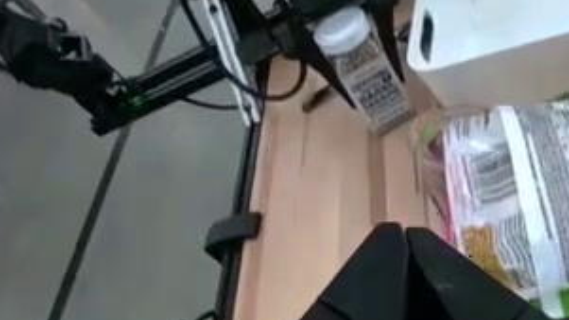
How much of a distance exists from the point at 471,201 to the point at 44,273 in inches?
97.13

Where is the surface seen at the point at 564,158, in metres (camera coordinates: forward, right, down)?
(0.264, 0.126, -0.001)

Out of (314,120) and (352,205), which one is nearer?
(352,205)

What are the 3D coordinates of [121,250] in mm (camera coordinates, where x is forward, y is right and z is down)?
(2282, -573, 325)

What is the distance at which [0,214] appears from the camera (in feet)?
10.014

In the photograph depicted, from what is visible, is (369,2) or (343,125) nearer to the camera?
(369,2)

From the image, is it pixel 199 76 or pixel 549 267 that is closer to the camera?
pixel 549 267

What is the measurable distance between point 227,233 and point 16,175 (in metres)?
2.969

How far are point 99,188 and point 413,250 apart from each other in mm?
2706

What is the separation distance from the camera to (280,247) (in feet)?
1.744

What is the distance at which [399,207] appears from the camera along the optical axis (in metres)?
0.481

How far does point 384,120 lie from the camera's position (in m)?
0.523

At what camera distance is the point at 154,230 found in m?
2.249

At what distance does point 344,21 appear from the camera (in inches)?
18.55

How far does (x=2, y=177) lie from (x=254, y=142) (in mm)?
3011

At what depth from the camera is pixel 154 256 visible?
7.058 ft

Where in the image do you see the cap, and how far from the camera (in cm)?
(343, 33), 47.2 cm

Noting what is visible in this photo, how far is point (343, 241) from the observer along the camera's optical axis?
0.494m
